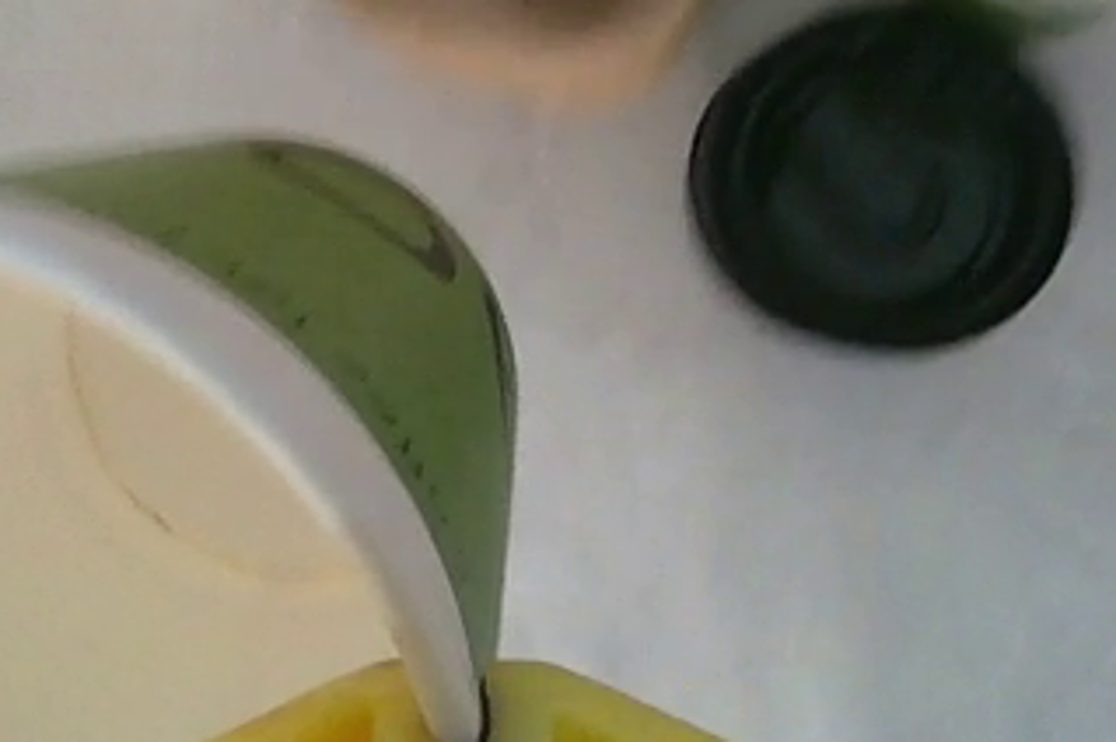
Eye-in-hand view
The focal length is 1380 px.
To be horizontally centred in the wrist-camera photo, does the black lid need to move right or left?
Left
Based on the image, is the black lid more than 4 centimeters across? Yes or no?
Yes
